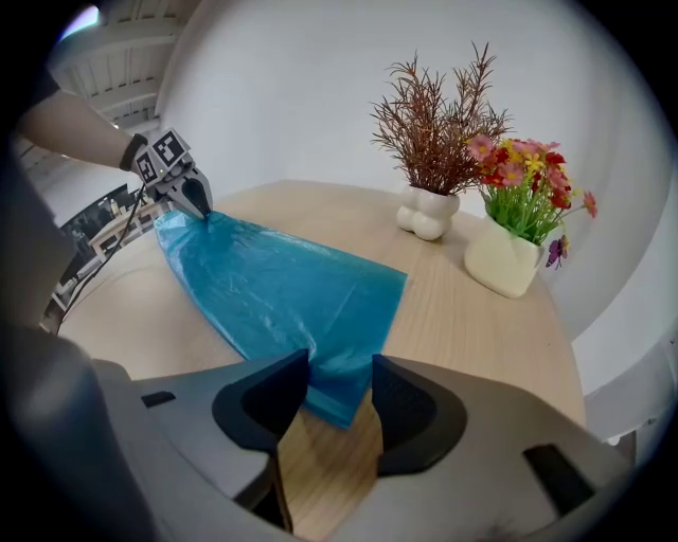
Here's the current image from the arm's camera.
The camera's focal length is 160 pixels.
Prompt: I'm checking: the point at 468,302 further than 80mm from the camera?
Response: Yes.

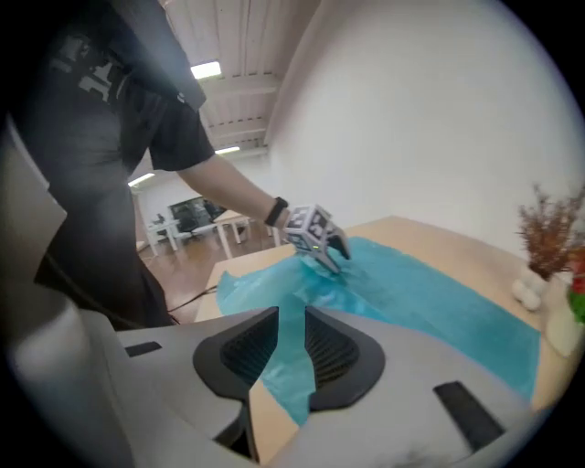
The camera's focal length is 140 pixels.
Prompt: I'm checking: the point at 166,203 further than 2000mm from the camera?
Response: Yes.

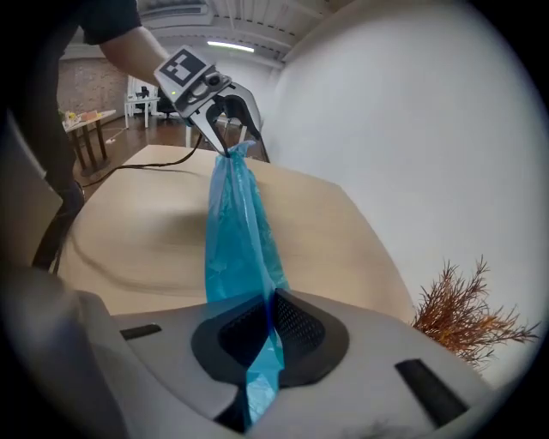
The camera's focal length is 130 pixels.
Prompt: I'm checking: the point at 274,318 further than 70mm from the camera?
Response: Yes.

